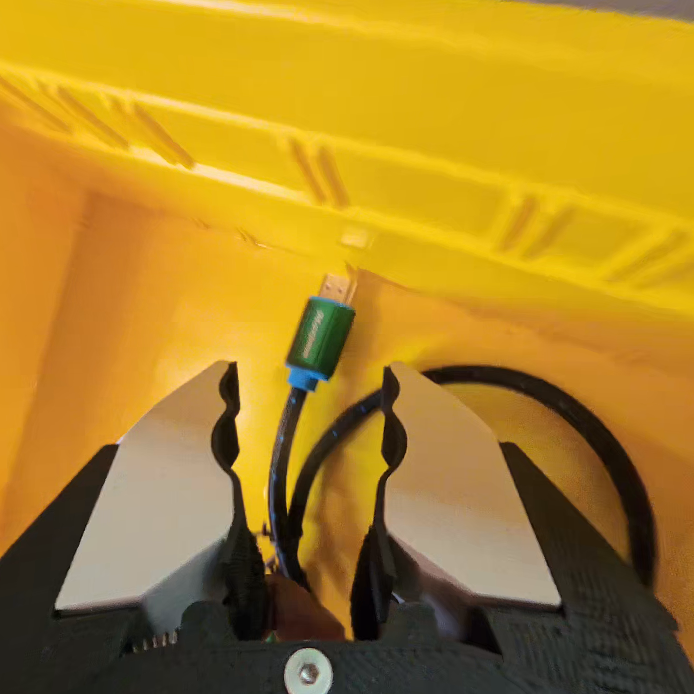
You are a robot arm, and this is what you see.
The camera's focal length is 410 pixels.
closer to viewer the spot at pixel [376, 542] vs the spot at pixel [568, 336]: The spot at pixel [376, 542].
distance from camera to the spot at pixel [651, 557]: 12.3 cm.
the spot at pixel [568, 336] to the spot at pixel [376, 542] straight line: 10.2 cm.
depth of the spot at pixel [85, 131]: 12.4 cm.
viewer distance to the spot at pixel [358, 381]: 15.7 cm.
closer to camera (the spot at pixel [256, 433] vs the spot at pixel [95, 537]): The spot at pixel [95, 537].
